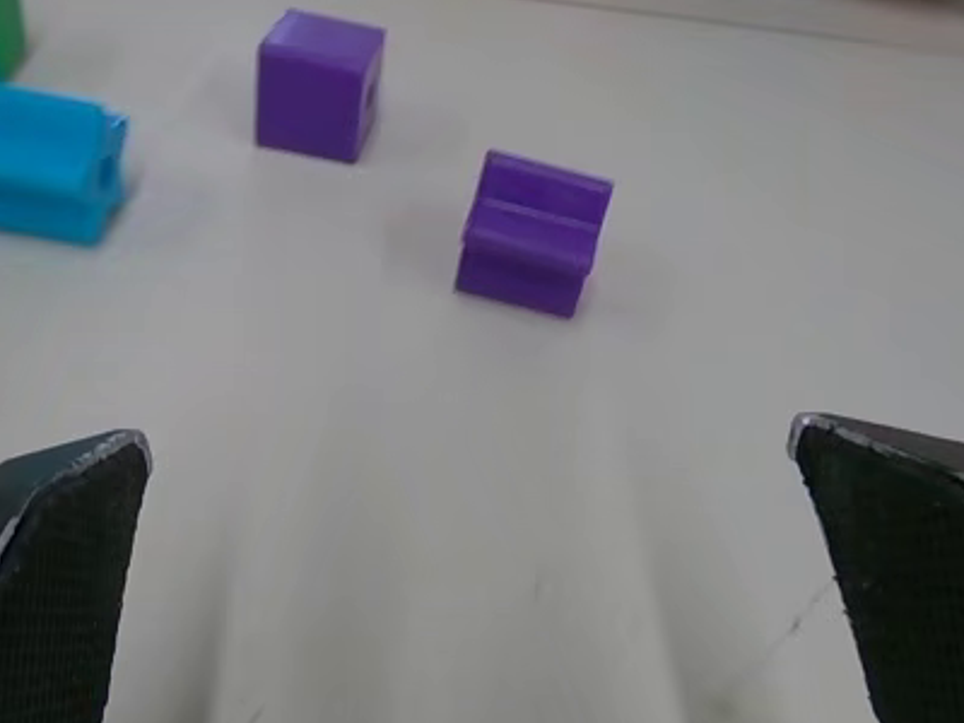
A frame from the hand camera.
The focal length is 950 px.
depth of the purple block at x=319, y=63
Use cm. 24.0 centimeters
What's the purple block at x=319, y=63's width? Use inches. 1.2 inches
